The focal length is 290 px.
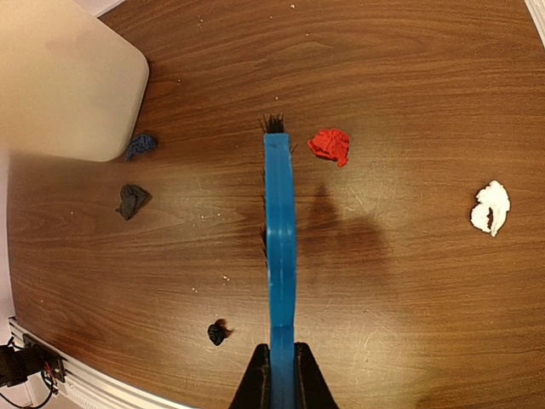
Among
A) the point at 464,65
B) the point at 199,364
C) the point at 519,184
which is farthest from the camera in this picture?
the point at 199,364

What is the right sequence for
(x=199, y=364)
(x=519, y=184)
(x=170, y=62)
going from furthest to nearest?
(x=170, y=62) → (x=199, y=364) → (x=519, y=184)

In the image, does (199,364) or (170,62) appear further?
(170,62)

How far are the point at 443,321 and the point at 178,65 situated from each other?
46.0cm

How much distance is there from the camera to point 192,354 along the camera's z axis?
13.12 inches

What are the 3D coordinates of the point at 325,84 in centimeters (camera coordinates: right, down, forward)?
(5.4, -13.0, 29.9)

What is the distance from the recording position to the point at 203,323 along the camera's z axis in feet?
1.083

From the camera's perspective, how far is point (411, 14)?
0.271 m

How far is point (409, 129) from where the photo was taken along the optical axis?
271 millimetres

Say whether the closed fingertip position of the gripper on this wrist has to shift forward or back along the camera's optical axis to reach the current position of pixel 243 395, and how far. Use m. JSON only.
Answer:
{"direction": "back", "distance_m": 0.029}

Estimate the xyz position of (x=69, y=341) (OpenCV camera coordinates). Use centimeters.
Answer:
(-40.8, 27.2, 42.1)

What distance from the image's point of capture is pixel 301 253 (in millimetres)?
299

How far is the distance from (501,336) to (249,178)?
340 millimetres

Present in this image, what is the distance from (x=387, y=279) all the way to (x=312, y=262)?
8.1cm

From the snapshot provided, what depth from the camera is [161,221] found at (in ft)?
1.161

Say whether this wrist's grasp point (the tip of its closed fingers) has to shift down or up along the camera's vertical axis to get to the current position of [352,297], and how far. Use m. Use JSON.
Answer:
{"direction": "down", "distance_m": 0.043}

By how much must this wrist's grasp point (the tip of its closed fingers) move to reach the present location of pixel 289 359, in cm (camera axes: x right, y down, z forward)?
(0.2, -0.8, -1.5)

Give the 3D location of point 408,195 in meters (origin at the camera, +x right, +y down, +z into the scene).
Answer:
(0.132, -0.007, 0.270)

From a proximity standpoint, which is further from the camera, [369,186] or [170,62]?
[170,62]

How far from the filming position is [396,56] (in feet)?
0.908

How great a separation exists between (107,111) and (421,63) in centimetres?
38.2

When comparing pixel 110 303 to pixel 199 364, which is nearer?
pixel 199 364

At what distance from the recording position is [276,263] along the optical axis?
3.01 inches

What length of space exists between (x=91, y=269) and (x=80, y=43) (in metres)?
0.339

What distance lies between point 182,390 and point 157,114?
1.287ft

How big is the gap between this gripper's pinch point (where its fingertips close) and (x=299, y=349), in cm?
1.4

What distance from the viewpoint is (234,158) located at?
1.071 feet
